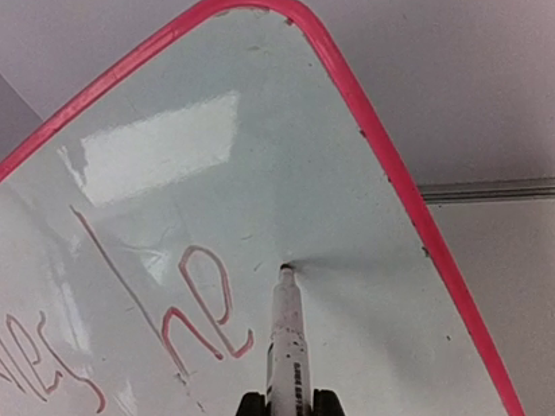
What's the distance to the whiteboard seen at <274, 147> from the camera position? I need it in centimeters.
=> 12.9
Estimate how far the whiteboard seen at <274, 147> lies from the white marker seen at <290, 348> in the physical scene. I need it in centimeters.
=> 5.5
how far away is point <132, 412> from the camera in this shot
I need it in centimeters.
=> 17.8
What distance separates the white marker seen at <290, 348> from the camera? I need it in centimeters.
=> 11.0
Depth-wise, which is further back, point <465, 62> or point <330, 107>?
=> point <465, 62>
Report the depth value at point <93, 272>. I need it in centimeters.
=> 15.7
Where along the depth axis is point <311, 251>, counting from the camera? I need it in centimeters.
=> 13.8
